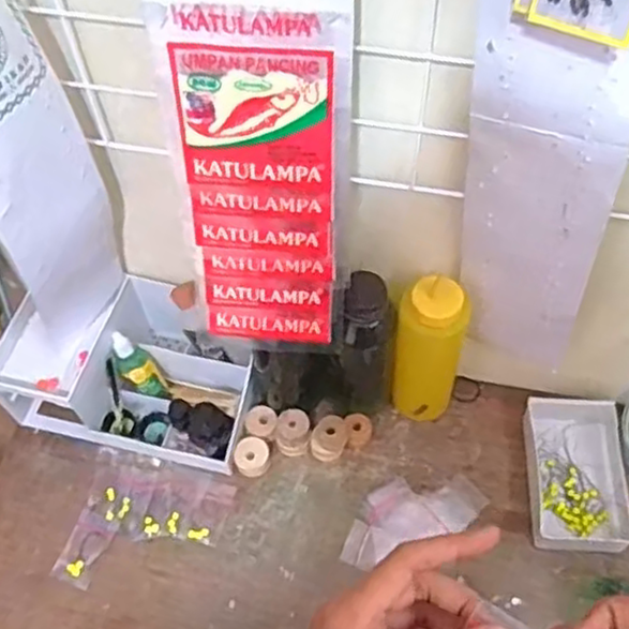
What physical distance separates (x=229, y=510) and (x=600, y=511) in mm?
348

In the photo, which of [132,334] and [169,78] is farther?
[132,334]

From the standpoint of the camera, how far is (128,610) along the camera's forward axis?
66.9 centimetres

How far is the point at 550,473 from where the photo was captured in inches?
28.15

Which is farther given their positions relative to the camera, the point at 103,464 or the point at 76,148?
the point at 103,464

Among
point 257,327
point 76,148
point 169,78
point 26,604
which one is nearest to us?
point 169,78

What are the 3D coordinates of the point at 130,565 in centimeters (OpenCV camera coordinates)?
(-16.8, 22.9, 69.0)

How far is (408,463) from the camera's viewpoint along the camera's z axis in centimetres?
73.0

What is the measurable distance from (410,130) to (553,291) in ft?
0.586

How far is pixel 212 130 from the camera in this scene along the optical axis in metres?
0.482

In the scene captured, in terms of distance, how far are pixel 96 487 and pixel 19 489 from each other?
0.078 meters

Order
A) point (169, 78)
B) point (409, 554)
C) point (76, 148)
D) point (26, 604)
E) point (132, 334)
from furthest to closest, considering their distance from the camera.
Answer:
point (132, 334) → point (26, 604) → point (76, 148) → point (169, 78) → point (409, 554)

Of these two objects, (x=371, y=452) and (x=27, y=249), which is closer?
(x=27, y=249)

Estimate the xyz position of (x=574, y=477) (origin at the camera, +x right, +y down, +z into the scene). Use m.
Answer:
(0.251, 0.157, 0.714)

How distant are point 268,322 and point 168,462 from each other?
0.730 ft

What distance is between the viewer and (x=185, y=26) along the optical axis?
0.440 metres

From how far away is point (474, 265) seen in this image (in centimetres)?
60.9

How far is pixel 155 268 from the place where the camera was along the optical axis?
0.765 metres

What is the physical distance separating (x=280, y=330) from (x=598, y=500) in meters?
0.348

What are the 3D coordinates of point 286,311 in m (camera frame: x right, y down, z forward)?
(-0.022, -0.003, 0.601)

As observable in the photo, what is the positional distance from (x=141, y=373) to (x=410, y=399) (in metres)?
0.263

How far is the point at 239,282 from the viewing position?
586 millimetres

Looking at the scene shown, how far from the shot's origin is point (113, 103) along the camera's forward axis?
0.598 metres
